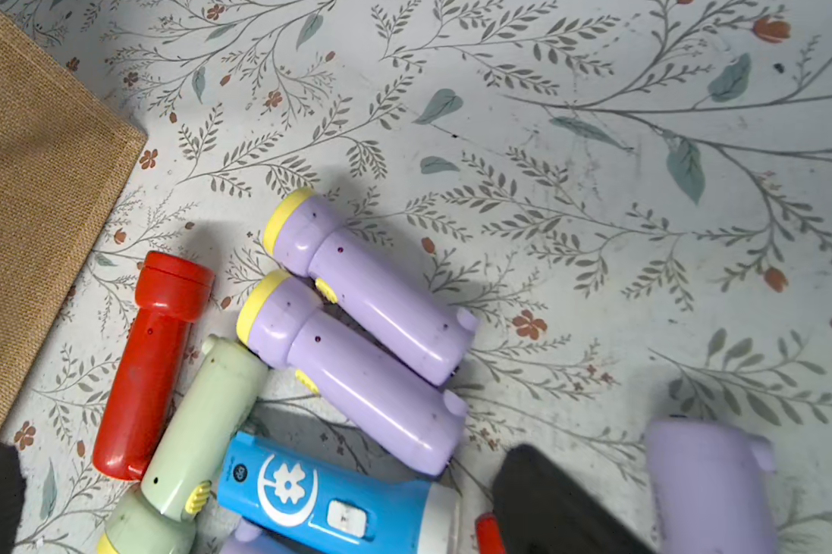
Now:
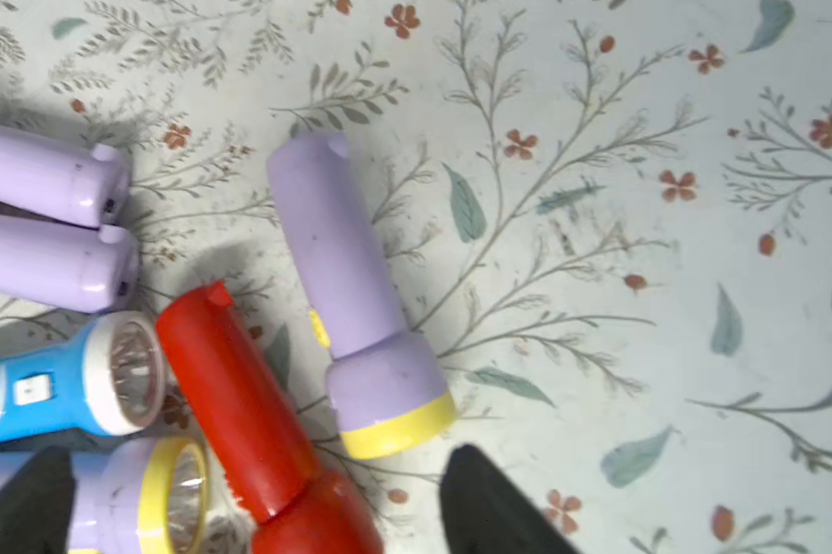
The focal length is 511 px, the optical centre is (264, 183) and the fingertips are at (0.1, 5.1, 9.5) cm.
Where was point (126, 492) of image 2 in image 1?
out of view
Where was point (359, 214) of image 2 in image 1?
[772, 545]
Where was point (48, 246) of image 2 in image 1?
[398, 390]
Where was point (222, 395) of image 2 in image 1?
out of view
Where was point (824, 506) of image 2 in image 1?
out of view
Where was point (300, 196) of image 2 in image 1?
[709, 495]
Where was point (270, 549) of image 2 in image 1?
out of view
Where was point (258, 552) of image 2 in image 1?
out of view
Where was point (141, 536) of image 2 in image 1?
out of view
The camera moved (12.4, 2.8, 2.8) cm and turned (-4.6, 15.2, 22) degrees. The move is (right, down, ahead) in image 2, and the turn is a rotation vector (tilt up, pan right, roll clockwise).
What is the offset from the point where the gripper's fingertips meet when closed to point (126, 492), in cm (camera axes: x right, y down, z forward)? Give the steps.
Match in image 1: out of view, so can't triangulate
Depth ≈ 20.1 cm
Right of the camera ≈ -5.4 cm
Down from the camera ≈ 11.4 cm
From the fingertips = (right, down, depth) - fingertips = (-5.4, 11.4, 20.1) - (0.1, 5.1, 9.5) = (-5.5, 6.3, 10.6) cm
Between the fingers? no
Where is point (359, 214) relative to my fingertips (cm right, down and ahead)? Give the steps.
Match in image 1: (772, 545)
Lens distortion: small
With the camera's turn undone = (772, 545) rotated by (4.6, -15.2, -22) degrees = (609, 282)
Parallax in x = 609 - 359 = 250 px
Pixels from centre = 609 - 264 = 345 px
Depth = (focal length × move right - pixels from centre × move ahead) / parallax = (511 × 12.4 - 345 × 2.8) / 250 = (6336.4 - 966) / 250 = 5370.4 / 250 = 21.5 cm
Right of the camera = (x - centre x) × depth / focal length = (359 - 264) × 21.5 / 511 = 4.0 cm
Down from the camera = (y - centre y) × depth / focal length = (214 - 183) × 21.5 / 511 = 1.3 cm
From the fingertips = (right, down, depth) - fingertips = (4.0, 1.3, 21.5) - (0.1, 5.1, 9.5) = (3.9, -3.8, 12.0) cm
Between the fingers? no
